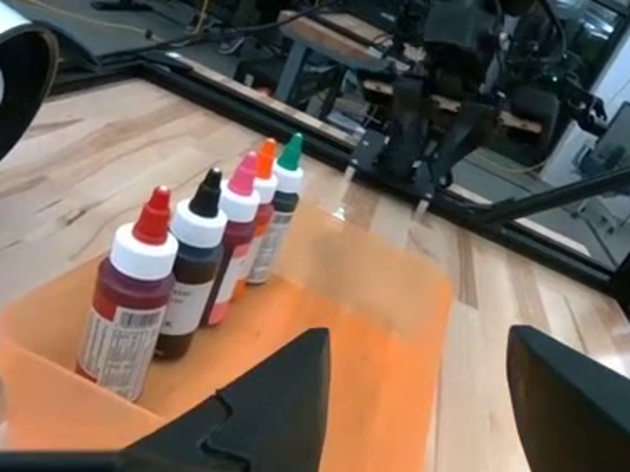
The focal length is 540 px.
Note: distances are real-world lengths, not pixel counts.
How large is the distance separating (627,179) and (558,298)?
0.611ft

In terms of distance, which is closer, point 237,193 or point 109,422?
point 109,422

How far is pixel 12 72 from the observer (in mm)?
337

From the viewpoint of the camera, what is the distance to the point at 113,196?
476 millimetres

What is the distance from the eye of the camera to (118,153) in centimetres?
54.7

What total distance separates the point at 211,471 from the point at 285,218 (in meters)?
0.352

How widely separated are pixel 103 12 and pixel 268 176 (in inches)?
161.76

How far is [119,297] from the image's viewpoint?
254 millimetres

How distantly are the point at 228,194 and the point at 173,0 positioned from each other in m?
4.823

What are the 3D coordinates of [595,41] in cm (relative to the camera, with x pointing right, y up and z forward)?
(212.2, 148.1, 394.4)

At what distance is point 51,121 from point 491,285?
1.597ft

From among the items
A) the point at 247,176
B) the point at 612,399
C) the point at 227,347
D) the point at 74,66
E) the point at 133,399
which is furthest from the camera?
the point at 74,66

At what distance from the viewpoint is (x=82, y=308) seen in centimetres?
27.9

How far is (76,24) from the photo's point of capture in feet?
11.399

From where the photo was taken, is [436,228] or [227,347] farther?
[436,228]

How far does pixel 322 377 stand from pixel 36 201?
1.304 feet

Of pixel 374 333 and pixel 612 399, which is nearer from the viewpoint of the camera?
pixel 612 399

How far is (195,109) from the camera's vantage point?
738mm

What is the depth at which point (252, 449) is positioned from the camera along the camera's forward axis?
0.062 m

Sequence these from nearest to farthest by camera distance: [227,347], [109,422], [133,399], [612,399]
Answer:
1. [612,399]
2. [109,422]
3. [133,399]
4. [227,347]

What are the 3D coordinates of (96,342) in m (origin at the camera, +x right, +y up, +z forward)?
(-0.103, -0.051, 0.267)

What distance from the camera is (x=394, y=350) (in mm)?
428

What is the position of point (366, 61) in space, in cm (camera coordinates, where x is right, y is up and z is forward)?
(18.0, 60.2, 188.8)
